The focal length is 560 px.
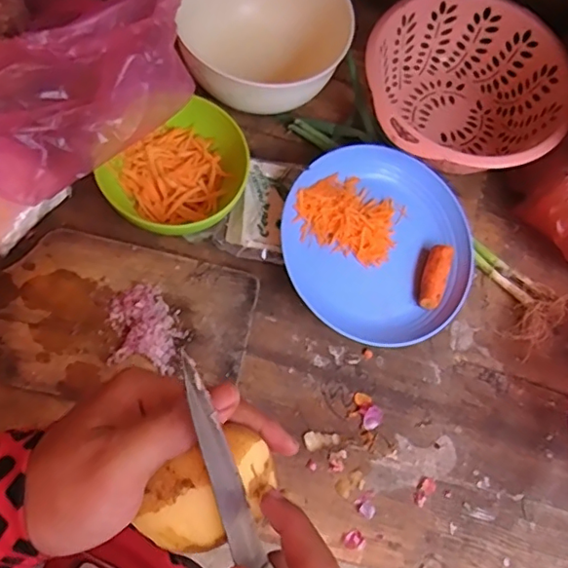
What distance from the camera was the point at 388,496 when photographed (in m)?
0.557

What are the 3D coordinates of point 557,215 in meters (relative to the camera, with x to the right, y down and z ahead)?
(0.302, -0.075, 0.608)

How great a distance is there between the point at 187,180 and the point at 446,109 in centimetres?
34.9

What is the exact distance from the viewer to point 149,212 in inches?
23.91

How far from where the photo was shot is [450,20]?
68.7 centimetres

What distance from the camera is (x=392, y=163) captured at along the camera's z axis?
0.629m

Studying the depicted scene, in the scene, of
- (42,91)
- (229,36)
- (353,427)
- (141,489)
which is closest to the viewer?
(141,489)

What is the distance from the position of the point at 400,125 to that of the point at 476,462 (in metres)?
0.373

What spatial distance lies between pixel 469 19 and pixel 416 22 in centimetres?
6.8

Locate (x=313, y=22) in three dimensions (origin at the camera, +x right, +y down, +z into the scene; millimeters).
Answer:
(36, -315, 686)

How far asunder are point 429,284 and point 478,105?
0.267 metres

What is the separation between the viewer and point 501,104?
28.06 inches

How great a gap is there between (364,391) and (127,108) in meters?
0.365

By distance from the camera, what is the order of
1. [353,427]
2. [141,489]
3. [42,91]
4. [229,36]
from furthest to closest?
[229,36] > [353,427] > [42,91] > [141,489]

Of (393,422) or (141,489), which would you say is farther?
(393,422)

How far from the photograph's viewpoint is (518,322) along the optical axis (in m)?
0.631

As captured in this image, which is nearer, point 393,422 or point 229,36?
point 393,422

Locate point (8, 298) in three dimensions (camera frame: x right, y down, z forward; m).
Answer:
(-0.271, 0.015, 0.557)

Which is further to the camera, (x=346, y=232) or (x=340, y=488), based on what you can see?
(x=346, y=232)

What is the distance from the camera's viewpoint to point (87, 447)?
0.790 feet

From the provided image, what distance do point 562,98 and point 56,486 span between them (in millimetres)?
647

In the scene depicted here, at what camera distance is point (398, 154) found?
629 millimetres

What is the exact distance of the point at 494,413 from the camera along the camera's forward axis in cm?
59.9
